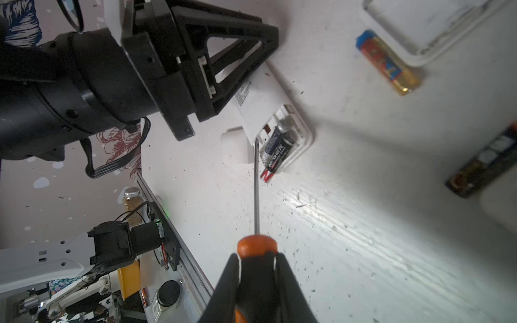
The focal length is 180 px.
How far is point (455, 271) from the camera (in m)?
0.094
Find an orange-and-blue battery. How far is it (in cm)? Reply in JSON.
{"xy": [370, 45], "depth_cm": 10.4}
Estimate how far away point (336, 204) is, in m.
0.136
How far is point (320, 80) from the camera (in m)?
0.135
